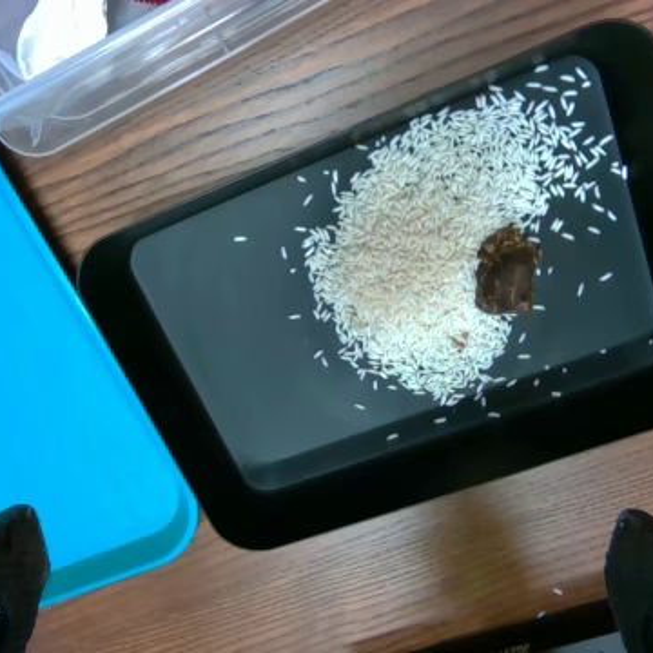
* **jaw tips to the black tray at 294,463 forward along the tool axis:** 212 millimeters
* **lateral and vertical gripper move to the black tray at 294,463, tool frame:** left by 18 millimeters, down by 149 millimeters
